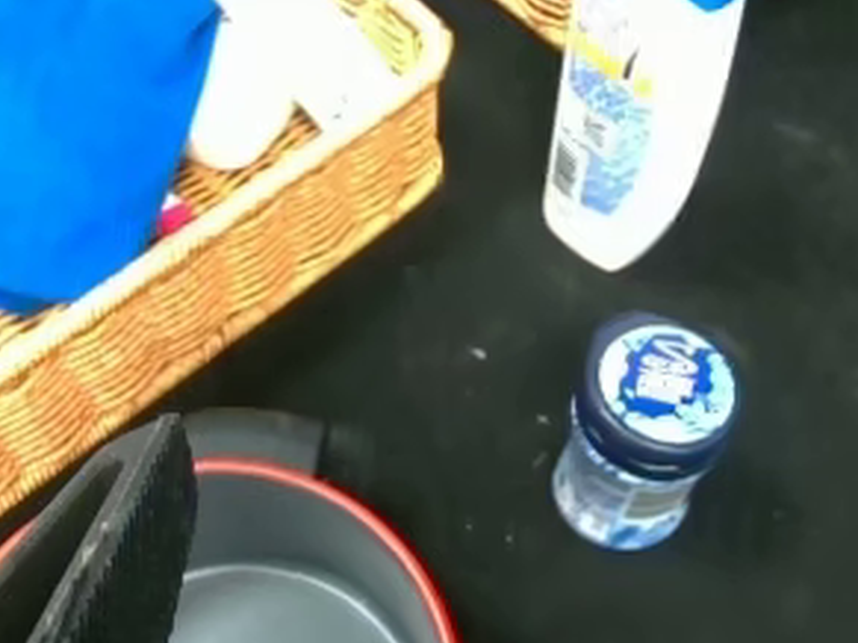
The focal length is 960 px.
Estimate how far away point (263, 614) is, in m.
0.323
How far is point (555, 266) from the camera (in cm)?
39.2
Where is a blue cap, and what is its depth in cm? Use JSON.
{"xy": [653, 405], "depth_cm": 27.7}
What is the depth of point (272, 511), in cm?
30.3
